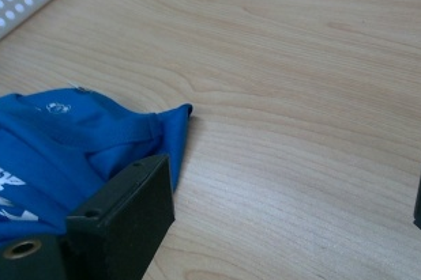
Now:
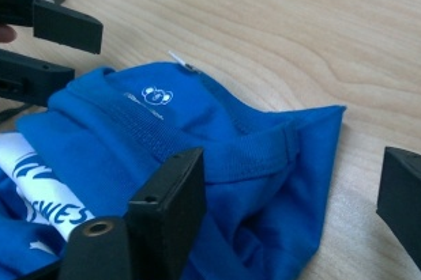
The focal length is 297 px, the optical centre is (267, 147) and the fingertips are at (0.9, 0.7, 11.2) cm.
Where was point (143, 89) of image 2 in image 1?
[47, 104]
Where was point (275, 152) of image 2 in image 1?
[138, 130]
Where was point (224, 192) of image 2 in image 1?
[101, 156]
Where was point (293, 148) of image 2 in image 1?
[155, 131]
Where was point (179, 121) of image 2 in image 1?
[74, 120]
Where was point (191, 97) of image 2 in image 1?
[84, 107]
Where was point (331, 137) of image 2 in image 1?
[179, 123]
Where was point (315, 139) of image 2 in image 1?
[170, 125]
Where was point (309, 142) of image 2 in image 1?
[167, 127]
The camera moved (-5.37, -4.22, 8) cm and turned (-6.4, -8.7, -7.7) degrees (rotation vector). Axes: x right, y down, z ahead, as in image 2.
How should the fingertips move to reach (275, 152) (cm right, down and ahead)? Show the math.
In image 1: (138, 130)
Lens distortion: small
Corrected for the turn = (138, 130) rotated by (6.4, 8.7, 7.7) degrees = (192, 84)
Parallax in x = 192 - 275 = -83 px
Pixels from centre = 192 - 267 = -75 px
Depth = (focal length · move right - pixels from centre · move ahead) / parallax = (297 · (-5.37) - (-75) · 8) / (-83) = (-1594.89 - (-600)) / (-83) = -994.89 / (-83) = 12.0 cm
Right of the camera = (x - centre x) · depth / focal length = (275 - 267) · 12.0 / 297 = 0.3 cm
Down from the camera = (y - centre y) · depth / focal length = (152 - 147) · 12.0 / 297 = 0.2 cm
From the fingertips = (right, down, depth) - fingertips = (0.3, 0.2, 12.0) - (0.9, 0.7, 11.2) = (-0.6, -0.5, 0.8) cm
If I closed now, would that point be between the fingertips? maybe
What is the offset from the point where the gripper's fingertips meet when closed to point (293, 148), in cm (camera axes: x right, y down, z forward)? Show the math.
In image 1: (155, 131)
Lens distortion: small
Corrected for the turn = (155, 131) rotated by (6.4, 8.7, 7.7) degrees = (208, 87)
Parallax in x = 208 - 293 = -85 px
Pixels from centre = 208 - 267 = -59 px
Depth = (focal length · move right - pixels from centre · move ahead) / parallax = (297 · (-5.37) - (-59) · 8) / (-85) = (-1594.89 - (-472)) / (-85) = -1122.89 / (-85) = 13.2 cm
Right of the camera = (x - centre x) · depth / focal length = (293 - 267) · 13.2 / 297 = 1.2 cm
Down from the camera = (y - centre y) · depth / focal length = (148 - 147) · 13.2 / 297 = 0.0 cm
From the fingertips = (right, down, depth) - fingertips = (1.2, 0.0, 13.2) - (0.9, 0.7, 11.2) = (0.3, -0.7, 2.0) cm
If I closed now, would that point be between the fingertips? no
